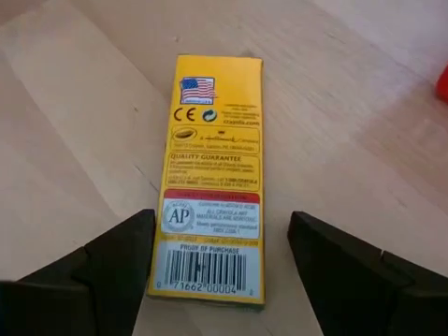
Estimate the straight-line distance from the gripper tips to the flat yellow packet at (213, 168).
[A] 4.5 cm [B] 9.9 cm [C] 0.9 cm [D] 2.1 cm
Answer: [D] 2.1 cm
